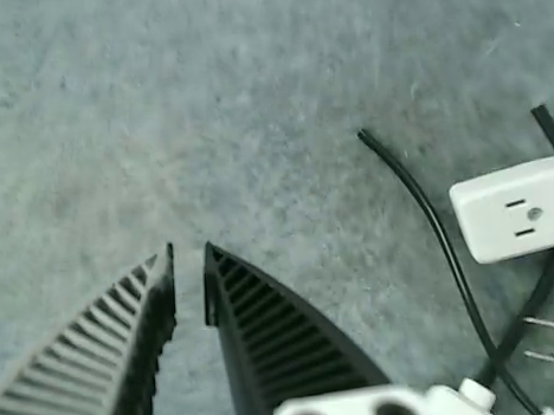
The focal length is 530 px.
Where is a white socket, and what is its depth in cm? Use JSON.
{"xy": [527, 206], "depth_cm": 19.9}
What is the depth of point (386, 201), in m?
0.24
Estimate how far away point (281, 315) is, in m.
0.10
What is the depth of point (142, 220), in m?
0.27
